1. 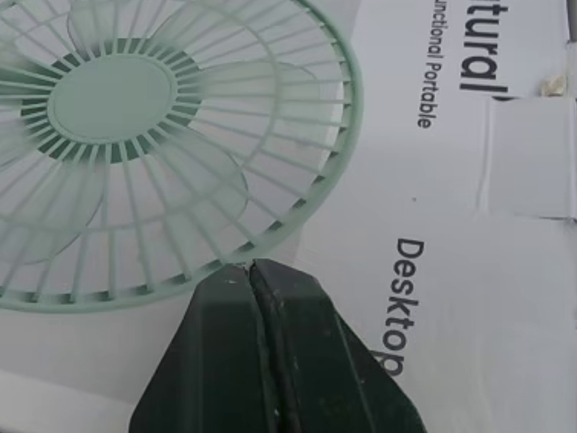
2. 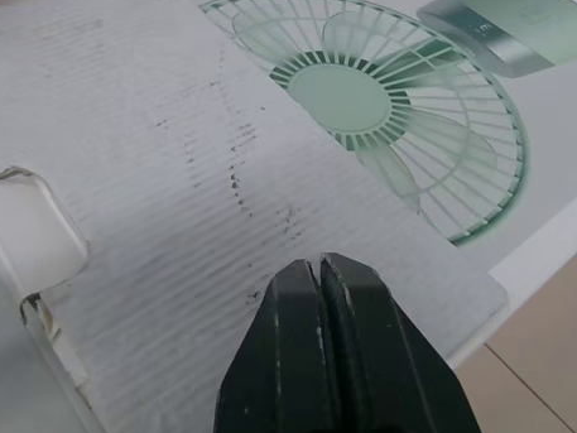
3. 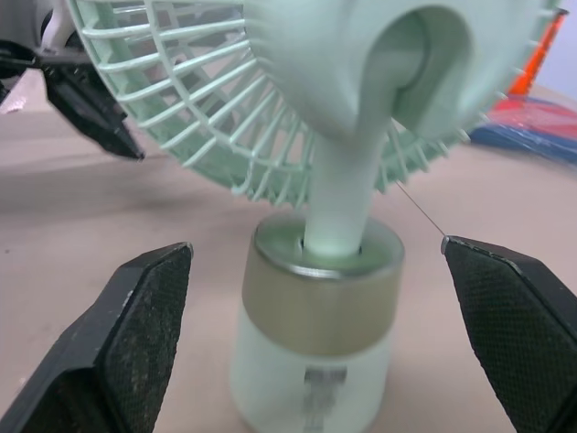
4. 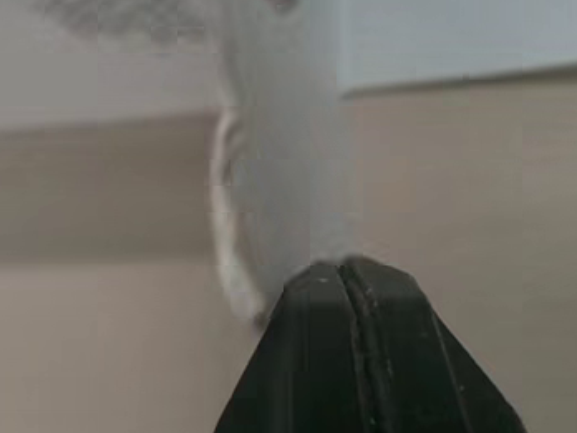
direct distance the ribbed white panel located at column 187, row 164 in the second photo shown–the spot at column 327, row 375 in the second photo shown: 0.077 m
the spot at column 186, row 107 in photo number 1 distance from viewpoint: 0.142 m
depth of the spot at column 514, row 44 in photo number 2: 0.188 m
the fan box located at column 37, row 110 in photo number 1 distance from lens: 0.143 m
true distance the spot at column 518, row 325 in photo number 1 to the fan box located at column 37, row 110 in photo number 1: 0.115 m
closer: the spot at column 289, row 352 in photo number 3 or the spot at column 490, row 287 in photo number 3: The spot at column 490, row 287 in photo number 3
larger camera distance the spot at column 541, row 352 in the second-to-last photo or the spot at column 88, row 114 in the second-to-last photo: The spot at column 88, row 114 in the second-to-last photo
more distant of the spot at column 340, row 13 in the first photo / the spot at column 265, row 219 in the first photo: The spot at column 340, row 13 in the first photo
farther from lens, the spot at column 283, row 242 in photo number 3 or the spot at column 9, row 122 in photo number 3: The spot at column 9, row 122 in photo number 3
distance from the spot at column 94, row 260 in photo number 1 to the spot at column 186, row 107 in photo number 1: 0.045 m
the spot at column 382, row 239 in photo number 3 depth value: 0.126 m
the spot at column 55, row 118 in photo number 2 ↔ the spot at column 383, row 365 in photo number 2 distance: 0.108 m
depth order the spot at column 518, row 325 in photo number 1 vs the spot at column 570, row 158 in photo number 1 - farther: The spot at column 570, row 158 in photo number 1
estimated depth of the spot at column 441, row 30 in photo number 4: 0.167 m
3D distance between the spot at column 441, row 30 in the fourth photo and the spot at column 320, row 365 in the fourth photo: 0.124 m
